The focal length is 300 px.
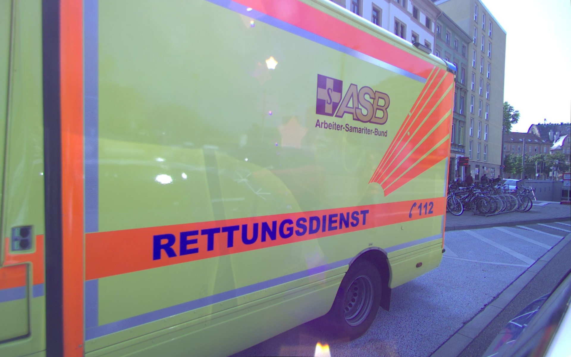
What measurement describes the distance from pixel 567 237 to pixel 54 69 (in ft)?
34.4

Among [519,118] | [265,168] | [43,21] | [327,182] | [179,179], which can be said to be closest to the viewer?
[43,21]

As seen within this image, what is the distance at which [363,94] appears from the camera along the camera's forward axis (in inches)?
90.6

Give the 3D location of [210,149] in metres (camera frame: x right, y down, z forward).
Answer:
(-0.34, -0.12, 1.40)

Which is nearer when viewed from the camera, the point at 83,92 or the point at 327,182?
the point at 83,92

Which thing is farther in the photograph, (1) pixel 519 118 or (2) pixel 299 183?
(1) pixel 519 118

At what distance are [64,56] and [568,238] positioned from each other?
10.3m

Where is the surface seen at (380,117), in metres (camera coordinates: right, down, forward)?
(0.83, -0.47, 2.49)

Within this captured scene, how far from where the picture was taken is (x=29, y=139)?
120cm

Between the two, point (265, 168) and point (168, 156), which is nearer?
point (168, 156)

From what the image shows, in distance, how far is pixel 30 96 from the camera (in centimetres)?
118

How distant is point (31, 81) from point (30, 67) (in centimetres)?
5

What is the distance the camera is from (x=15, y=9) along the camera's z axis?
43.9 inches

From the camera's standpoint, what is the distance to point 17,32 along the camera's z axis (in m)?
1.17

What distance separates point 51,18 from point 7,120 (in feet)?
1.42

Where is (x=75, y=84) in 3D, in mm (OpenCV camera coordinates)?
(-849, -355, 1212)

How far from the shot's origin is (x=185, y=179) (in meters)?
1.57

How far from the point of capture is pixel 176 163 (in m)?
1.54

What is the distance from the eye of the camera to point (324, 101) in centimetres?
204

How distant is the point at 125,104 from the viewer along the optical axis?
4.49ft

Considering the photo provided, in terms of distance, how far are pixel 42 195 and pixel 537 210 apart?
1618 cm

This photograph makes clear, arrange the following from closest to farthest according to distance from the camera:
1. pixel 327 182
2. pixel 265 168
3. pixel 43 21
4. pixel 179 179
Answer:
pixel 43 21, pixel 179 179, pixel 265 168, pixel 327 182

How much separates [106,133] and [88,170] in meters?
0.18
